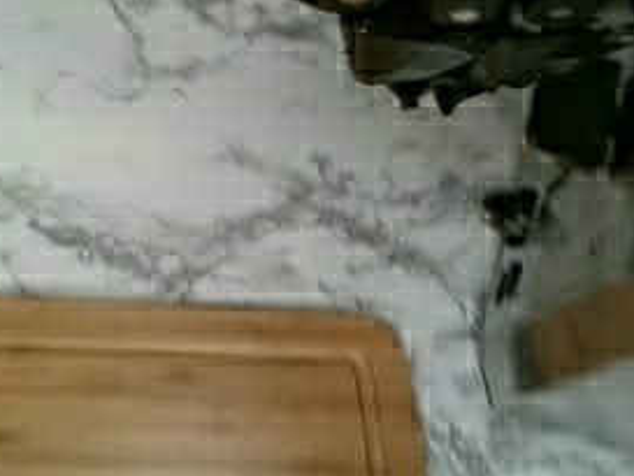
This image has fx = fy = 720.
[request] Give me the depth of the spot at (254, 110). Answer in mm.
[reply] Approximately 396 millimetres.
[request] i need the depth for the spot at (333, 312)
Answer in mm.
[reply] 364 millimetres, roughly.
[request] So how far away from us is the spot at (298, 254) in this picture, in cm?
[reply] Estimated at 37.3 centimetres.
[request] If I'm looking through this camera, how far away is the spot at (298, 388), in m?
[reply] I'd estimate 0.333 metres.
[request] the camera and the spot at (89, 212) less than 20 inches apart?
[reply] Yes.
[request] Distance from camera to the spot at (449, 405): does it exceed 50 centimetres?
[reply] No.
